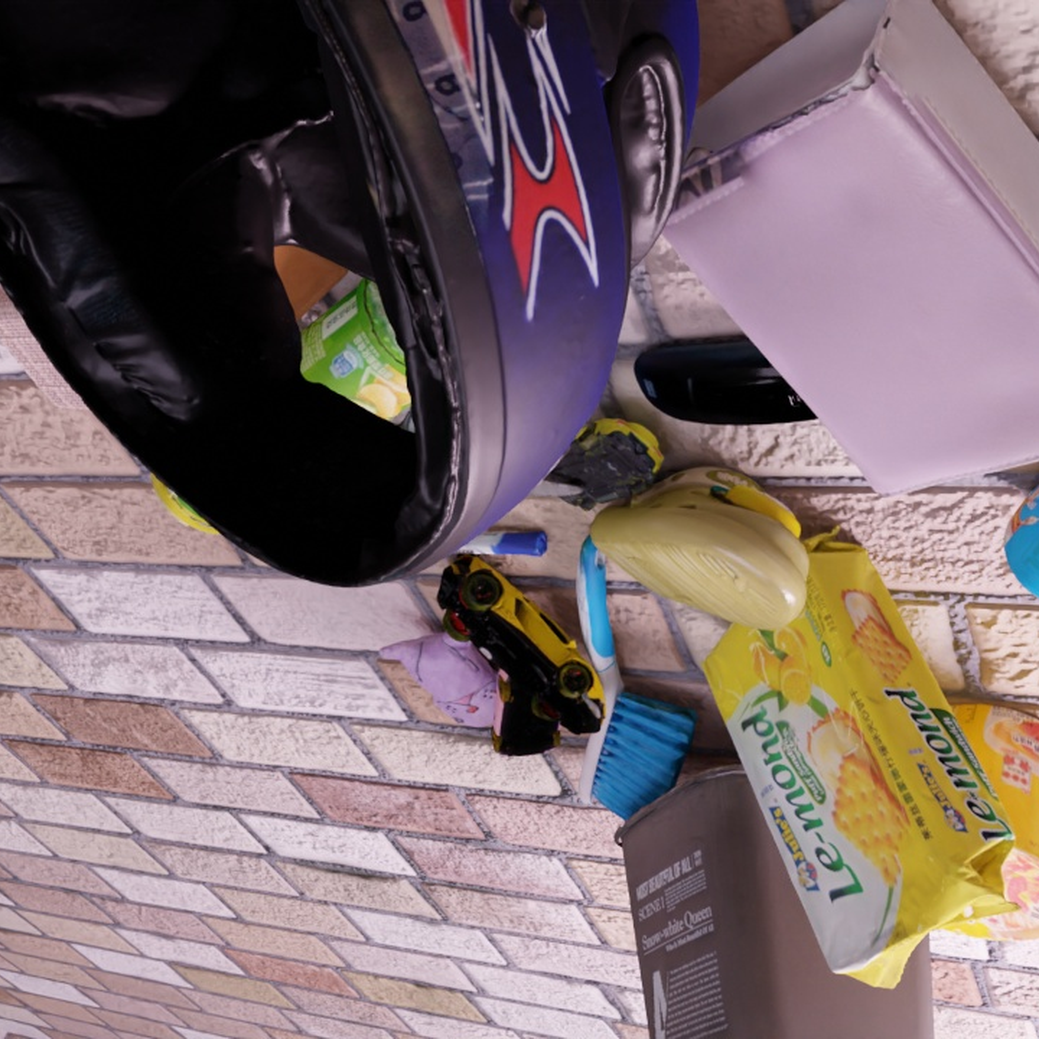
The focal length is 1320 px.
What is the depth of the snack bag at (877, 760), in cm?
78.2
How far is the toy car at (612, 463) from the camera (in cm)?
77.7
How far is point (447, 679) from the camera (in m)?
0.989
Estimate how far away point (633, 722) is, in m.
0.924
